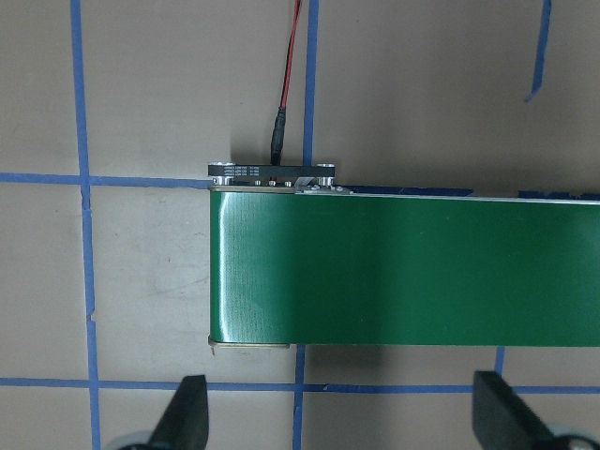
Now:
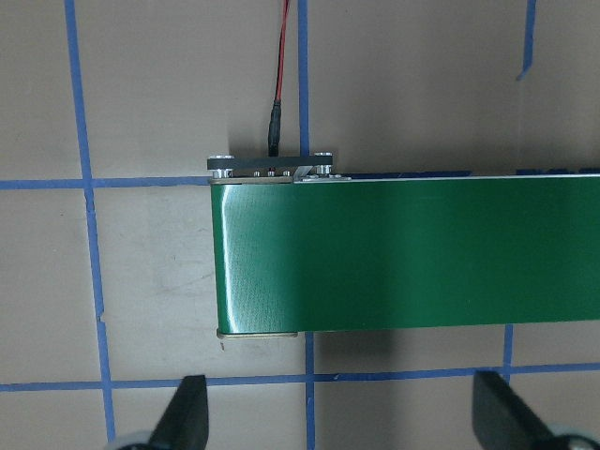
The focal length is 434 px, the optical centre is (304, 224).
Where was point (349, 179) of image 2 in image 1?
[350, 193]
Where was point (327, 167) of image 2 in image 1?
[329, 179]
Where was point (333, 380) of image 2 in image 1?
[322, 390]
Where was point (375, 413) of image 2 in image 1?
[362, 426]
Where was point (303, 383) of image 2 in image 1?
[292, 392]
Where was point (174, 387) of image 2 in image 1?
[164, 389]
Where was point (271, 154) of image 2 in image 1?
[273, 161]
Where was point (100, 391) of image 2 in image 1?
[87, 390]
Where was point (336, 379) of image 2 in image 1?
[325, 389]
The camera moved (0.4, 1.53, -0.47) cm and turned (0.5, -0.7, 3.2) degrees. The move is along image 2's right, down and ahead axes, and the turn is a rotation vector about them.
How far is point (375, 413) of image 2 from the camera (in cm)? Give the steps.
Match in image 1: (362, 426)
Lens distortion: small
Without the rotation = (362, 426) rotated by (-0.5, 0.7, -3.2) degrees = (379, 427)
Disparity in y = 427 - 413 = 14 px
Pixels from centre = 427 - 224 = 203 px
Depth = (focal length × move down - pixels from centre × move ahead) / disparity = (434 × 1.53 - 203 × (-0.47)) / 14 = (664.02 - (-95.41)) / 14 = 759.43 / 14 = 54.2 cm
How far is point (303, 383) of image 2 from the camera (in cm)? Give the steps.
Match in image 1: (292, 392)
Lens distortion: small
Without the rotation = (292, 392) rotated by (-0.5, 0.7, -3.2) degrees = (307, 397)
Disparity in y = 397 - 383 = 14 px
Pixels from centre = 397 - 224 = 173 px
Depth = (focal length × move down - pixels from centre × move ahead) / disparity = (434 × 1.53 - 173 × (-0.47)) / 14 = (664.02 - (-81.31)) / 14 = 745.33 / 14 = 53.2 cm
